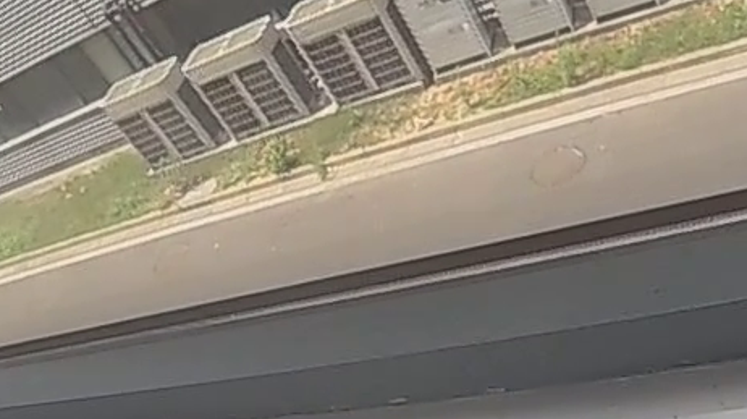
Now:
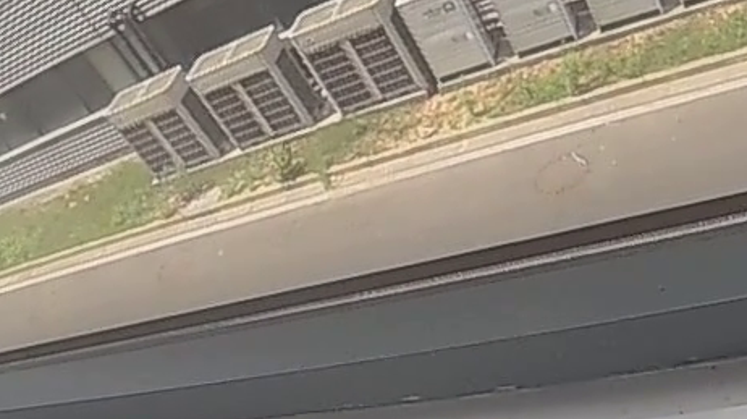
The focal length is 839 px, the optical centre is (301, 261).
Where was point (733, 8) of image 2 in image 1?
[729, 0]
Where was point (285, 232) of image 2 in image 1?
[279, 225]
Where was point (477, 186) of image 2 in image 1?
[471, 184]
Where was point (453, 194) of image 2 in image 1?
[446, 192]
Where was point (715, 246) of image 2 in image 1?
[712, 246]
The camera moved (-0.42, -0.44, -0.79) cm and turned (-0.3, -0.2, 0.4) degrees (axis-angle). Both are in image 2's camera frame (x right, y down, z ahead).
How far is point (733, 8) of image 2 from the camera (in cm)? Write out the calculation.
Match in image 1: (729, 0)
Lens distortion: too large to triangulate
Estimated depth: about 43.2 cm
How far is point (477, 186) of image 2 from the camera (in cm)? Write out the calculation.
Match in image 1: (471, 184)
Lens distortion: small
Without the rotation = (471, 184) rotated by (0.3, 0.2, -0.4) degrees = (474, 178)
Parallax in y = 178 - 186 = -8 px, too small to triangulate
Estimated depth: about 57.5 cm
